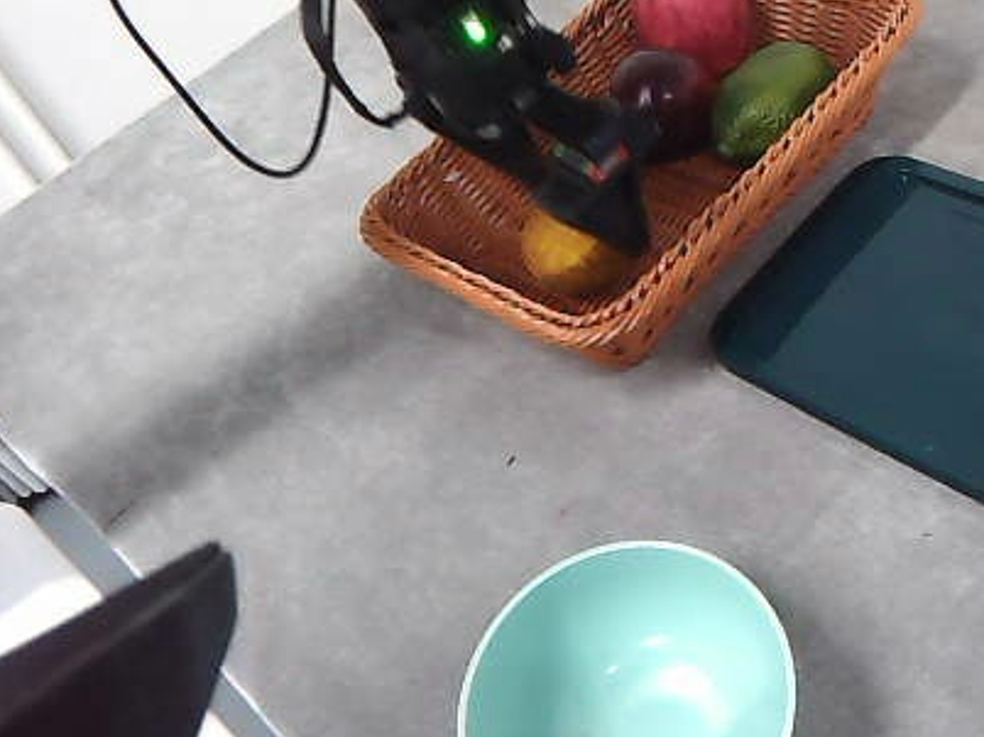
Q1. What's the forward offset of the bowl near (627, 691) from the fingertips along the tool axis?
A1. 24.0 centimetres

